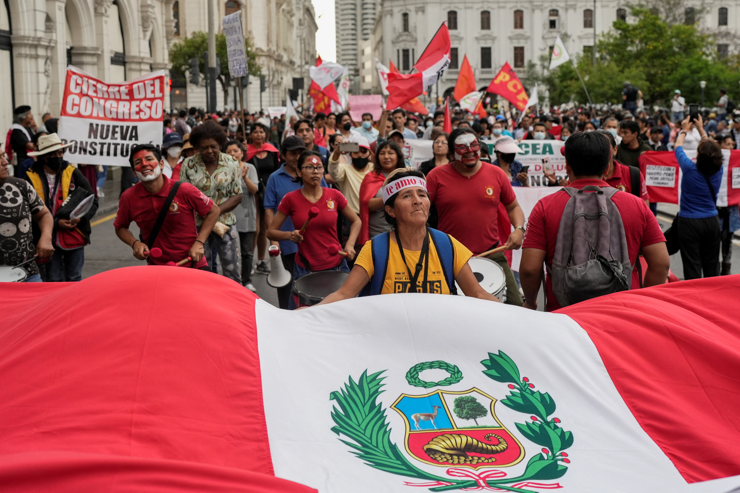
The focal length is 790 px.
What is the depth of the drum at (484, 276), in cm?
507.0
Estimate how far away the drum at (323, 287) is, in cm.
489.8
